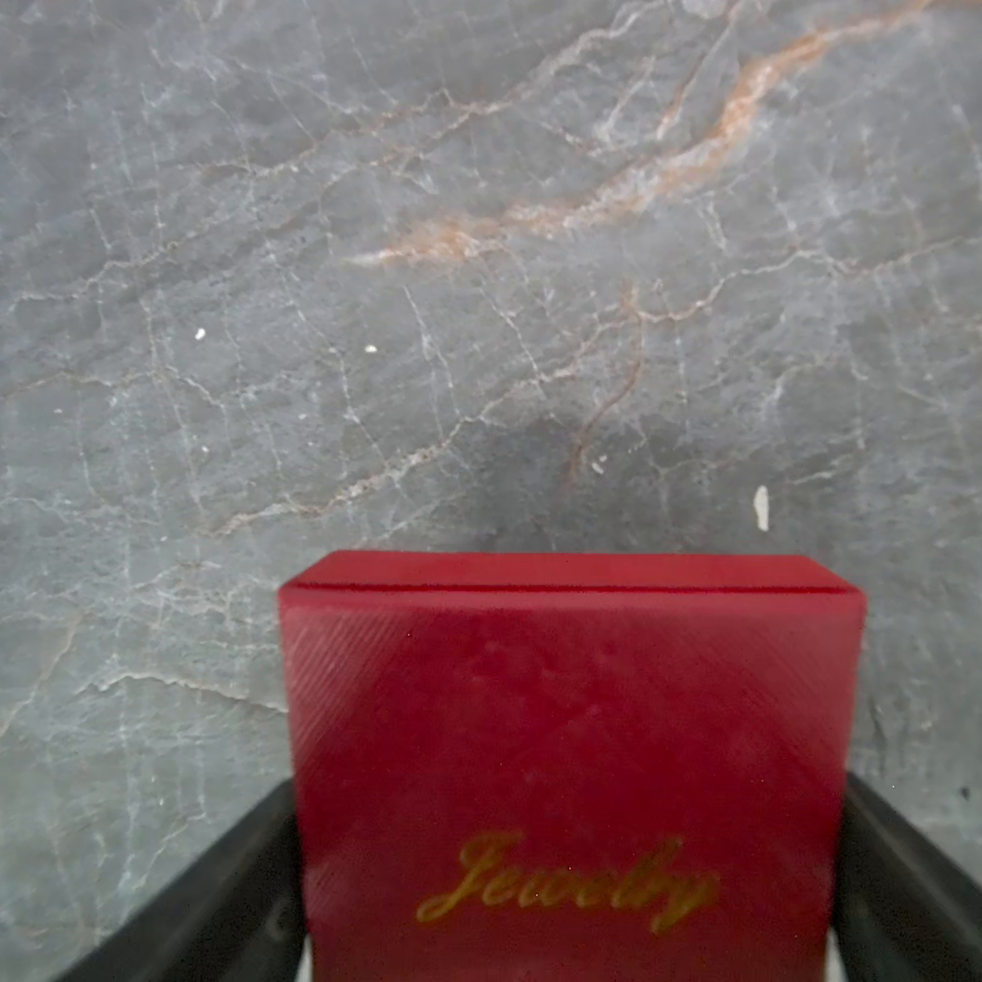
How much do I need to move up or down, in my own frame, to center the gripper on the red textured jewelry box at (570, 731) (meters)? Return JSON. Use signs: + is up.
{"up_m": 0.026}
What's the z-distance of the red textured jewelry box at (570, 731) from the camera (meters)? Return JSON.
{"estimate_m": 0.076}
